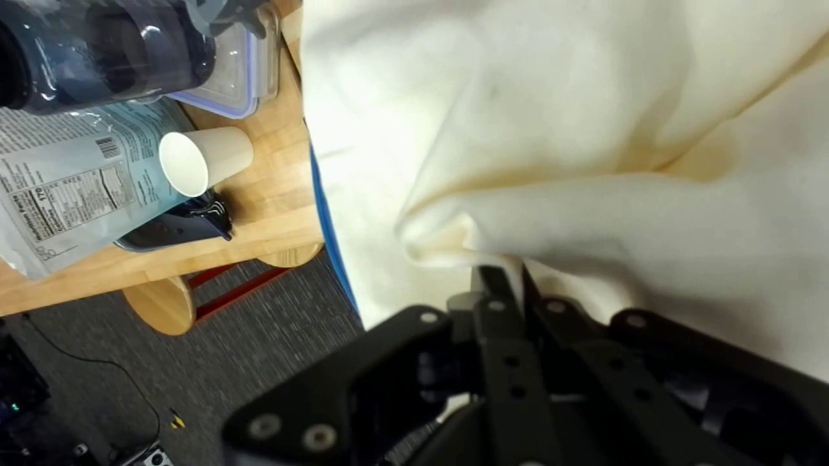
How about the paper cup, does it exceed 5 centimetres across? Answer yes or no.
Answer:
Yes
